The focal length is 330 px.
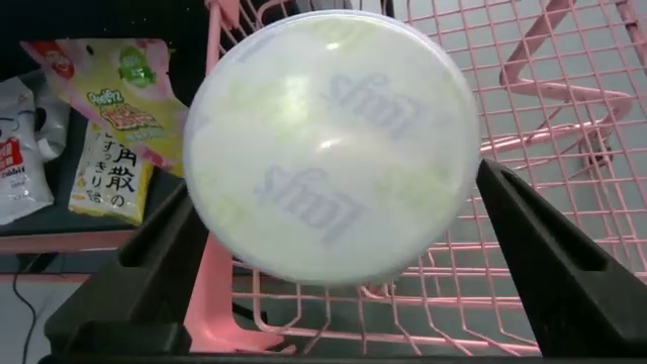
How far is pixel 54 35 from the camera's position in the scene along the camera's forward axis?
0.29 m

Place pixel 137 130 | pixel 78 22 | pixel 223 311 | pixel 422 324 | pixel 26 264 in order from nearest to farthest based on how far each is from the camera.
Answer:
pixel 223 311, pixel 78 22, pixel 137 130, pixel 422 324, pixel 26 264

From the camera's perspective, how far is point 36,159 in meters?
0.51

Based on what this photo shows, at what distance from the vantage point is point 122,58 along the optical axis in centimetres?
28.2

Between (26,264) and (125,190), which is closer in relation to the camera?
(125,190)

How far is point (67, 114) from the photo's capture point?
555mm

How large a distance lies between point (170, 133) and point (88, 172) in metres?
0.23

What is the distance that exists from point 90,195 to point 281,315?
22.95 inches

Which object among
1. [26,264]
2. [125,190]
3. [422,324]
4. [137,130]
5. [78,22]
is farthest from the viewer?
[26,264]

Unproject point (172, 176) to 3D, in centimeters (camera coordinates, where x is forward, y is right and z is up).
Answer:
(46.8, -21.3, 1.2)

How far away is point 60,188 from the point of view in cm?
51.7

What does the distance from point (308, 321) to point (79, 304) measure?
0.87 meters

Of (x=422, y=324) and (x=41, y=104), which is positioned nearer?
(x=41, y=104)

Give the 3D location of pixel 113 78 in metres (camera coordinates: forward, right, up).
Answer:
(0.298, -0.190, 0.097)

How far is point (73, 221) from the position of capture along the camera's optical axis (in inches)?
19.46

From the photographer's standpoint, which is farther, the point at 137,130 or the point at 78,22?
the point at 137,130

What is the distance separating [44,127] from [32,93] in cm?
5.6

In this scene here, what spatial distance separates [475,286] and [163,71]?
2.524 ft

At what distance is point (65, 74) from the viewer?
0.33 metres

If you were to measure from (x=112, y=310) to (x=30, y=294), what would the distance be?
4.399 feet

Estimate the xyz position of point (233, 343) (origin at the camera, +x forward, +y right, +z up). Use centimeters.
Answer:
(16.1, -4.4, -7.8)

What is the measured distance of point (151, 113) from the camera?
1.025ft

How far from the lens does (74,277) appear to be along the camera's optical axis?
3.314 feet
